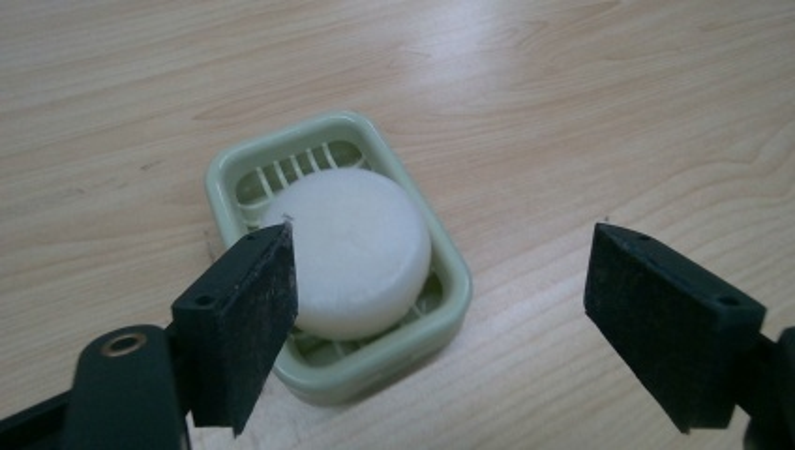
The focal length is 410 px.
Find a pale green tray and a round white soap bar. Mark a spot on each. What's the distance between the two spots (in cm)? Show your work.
Pale green tray: at (329, 370), depth ~ 14.2 cm
Round white soap bar: at (360, 229), depth ~ 16.0 cm
Difference across the image ~ 5.0 cm
Depth difference = 16.0 - 14.2 = 1.8 cm
Total distance = sqrt(difference across the image**2 + depth difference**2) = sqrt(5.0**2 + 1.8**2) = 5.3 cm
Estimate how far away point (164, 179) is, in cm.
21.7
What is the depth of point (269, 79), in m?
0.257
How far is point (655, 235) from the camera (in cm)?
21.4
